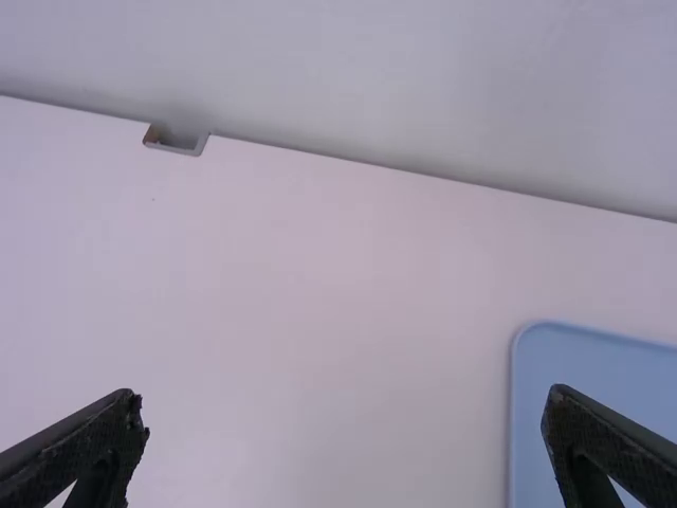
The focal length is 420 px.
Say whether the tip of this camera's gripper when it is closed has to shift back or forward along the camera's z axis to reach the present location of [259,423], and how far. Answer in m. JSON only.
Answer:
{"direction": "forward", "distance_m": 0.230}

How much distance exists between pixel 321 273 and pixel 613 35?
293 millimetres

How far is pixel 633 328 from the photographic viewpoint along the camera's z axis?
0.38 m

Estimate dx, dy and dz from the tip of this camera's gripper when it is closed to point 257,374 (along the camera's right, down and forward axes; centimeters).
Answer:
(-6.8, 6.0, 24.6)

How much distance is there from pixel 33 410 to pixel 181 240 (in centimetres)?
17.6

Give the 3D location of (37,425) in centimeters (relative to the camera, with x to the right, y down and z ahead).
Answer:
(-23.1, 12.8, 31.4)

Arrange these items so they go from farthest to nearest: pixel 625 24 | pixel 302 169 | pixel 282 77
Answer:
pixel 302 169
pixel 282 77
pixel 625 24

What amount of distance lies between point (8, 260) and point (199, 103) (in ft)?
0.78

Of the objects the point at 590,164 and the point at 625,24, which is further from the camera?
the point at 590,164

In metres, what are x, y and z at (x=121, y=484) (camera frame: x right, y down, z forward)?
(-0.046, 0.048, 0.087)

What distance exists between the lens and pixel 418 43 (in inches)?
13.34

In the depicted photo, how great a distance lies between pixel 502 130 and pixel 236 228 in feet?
0.90

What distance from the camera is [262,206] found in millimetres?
412

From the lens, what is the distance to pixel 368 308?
0.37 m

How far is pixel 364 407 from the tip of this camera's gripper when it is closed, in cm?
25.6

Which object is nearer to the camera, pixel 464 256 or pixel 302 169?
pixel 464 256

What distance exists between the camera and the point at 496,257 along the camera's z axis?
0.40m

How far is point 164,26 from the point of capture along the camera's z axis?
1.213ft

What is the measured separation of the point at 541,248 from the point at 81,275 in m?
0.43

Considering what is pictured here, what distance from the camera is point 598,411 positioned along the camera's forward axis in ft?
0.25

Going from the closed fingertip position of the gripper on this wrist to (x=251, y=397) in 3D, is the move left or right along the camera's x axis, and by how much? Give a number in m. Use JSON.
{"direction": "left", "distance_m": 0.072}

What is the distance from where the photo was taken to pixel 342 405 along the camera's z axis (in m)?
0.33

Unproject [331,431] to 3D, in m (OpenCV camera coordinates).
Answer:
(-0.007, 0.136, 0.326)

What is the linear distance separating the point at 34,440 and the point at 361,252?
0.34m

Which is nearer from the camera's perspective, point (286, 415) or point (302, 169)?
point (286, 415)

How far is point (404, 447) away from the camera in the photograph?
324 millimetres

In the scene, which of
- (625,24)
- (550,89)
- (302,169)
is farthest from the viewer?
(302,169)
